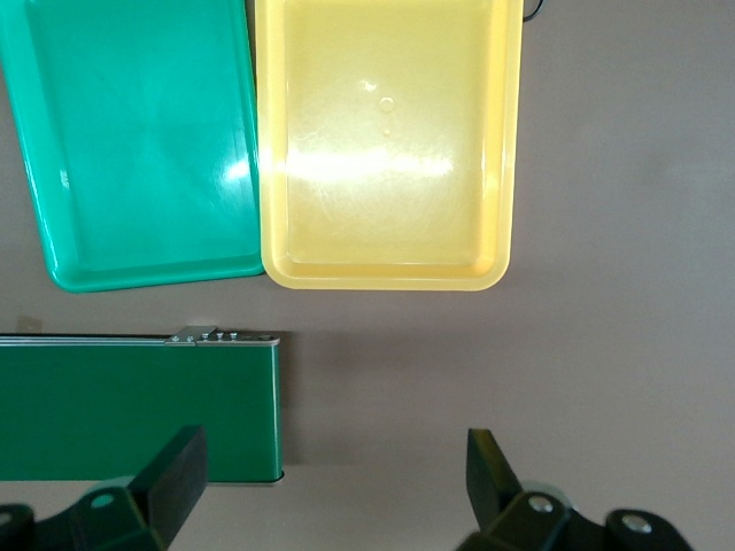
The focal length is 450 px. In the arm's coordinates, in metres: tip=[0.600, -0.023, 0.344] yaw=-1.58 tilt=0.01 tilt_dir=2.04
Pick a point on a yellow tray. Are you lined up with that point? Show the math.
Yellow tray: pixel (388, 96)
Where the gripper would land: (361, 292)
Gap right in the picture ~ 0.033 m
Gap up in the picture ~ 0.212 m
Picture right, in the arm's axes = (cos(yaw), sin(yaw)) = (cos(-1.58), sin(-1.58)) = (-0.009, -1.000)
Picture up, in the arm's axes = (-sin(yaw), cos(yaw)) = (1.000, -0.009)
Move = gap right * picture right + gap up * picture up = 0.033 * (-0.009, -1.000) + 0.212 * (1.000, -0.009) = (0.212, -0.035) m
Target = tip + move = (0.600, -0.023) + (0.212, -0.035) = (0.812, -0.058) m
Length of the move = sqrt(0.212**2 + (-0.035)**2) = 0.215 m
Lined up (within 0.02 m)? 0.215 >= 0.02, so no
